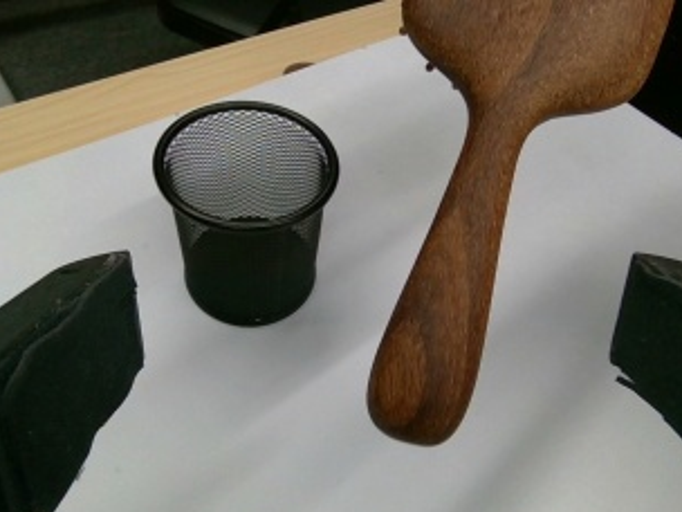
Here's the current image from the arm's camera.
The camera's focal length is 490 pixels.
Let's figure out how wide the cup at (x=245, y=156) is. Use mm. Somewhere near 82mm.
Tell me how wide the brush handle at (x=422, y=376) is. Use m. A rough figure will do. The brush handle at (x=422, y=376): about 0.02m.
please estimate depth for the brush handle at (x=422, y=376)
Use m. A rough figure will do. The depth is 0.13m.
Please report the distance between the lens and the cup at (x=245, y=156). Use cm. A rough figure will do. Close to 29cm.
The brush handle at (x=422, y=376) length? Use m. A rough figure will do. Around 0.10m, longest side.
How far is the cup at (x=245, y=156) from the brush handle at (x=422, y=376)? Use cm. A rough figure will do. About 20cm apart.
